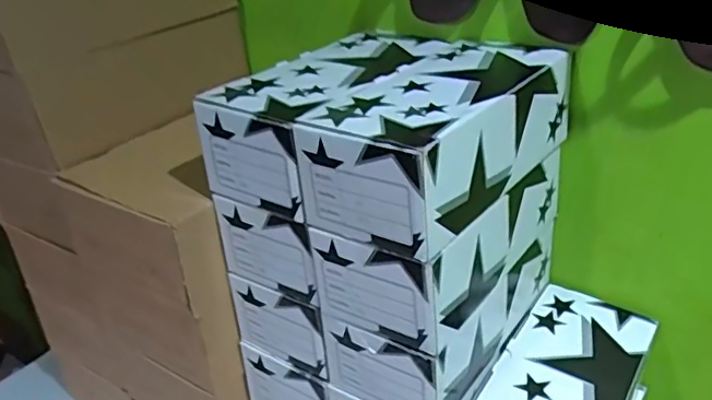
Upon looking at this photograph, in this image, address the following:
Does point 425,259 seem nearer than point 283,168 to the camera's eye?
Yes

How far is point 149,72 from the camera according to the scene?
0.714 m

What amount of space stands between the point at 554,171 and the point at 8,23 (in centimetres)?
54.7

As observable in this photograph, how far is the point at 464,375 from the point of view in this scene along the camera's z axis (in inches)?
22.85

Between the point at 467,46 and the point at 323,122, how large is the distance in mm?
230

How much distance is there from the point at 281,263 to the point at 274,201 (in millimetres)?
70

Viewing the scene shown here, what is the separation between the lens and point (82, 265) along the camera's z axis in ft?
2.382

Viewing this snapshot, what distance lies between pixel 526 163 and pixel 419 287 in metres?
0.174

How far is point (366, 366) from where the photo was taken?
571mm

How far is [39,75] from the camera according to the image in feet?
1.975

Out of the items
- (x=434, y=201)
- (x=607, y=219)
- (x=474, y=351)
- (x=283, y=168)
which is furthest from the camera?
(x=607, y=219)

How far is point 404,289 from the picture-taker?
19.23 inches

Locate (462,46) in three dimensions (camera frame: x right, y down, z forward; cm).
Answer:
(10.9, -15.7, 63.3)

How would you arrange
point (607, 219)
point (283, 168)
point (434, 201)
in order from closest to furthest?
point (434, 201)
point (283, 168)
point (607, 219)

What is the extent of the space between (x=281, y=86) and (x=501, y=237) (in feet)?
0.799

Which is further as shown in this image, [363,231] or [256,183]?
[256,183]

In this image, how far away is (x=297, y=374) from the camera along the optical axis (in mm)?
642

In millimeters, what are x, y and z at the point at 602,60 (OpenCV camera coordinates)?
(233, -132, 587)

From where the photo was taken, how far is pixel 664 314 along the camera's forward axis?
66.5 centimetres

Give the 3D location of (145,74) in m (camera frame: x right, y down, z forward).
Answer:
(-0.241, -0.144, 0.711)

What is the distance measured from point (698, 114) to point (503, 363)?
29.8 cm

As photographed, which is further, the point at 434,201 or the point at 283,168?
the point at 283,168

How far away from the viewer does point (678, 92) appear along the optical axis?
0.555 metres
